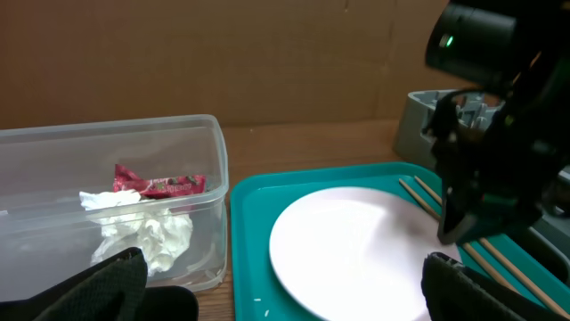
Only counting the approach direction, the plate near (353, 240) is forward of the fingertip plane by 180 mm.
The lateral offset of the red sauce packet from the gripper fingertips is 152 mm to the left.
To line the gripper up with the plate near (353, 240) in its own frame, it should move 75 mm to the right and 148 mm down.
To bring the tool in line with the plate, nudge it right.
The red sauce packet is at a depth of 342 mm.
